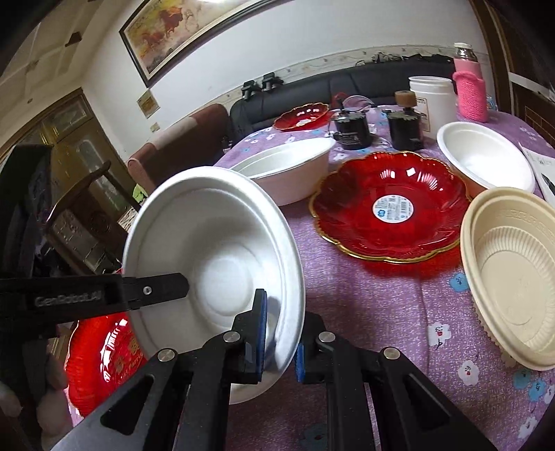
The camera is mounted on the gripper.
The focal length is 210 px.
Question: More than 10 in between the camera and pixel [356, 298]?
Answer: No.

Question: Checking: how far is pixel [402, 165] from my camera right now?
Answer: 7.8 in.

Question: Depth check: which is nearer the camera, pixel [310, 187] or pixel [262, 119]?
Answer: Pixel [310, 187].

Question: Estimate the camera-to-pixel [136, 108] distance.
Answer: 72.0 in.

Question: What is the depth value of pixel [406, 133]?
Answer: 9.4 in.

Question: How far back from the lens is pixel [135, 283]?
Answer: 4.1 in.

